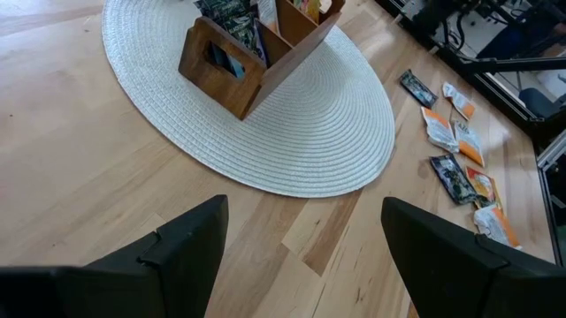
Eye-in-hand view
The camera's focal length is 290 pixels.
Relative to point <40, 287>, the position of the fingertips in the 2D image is higher.
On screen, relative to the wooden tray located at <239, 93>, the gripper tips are lower.
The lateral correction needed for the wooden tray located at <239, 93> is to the left.
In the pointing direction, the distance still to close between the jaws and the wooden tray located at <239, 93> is 0.174 meters.
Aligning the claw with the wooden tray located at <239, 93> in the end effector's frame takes 0.053 meters to the left and 0.025 meters up.
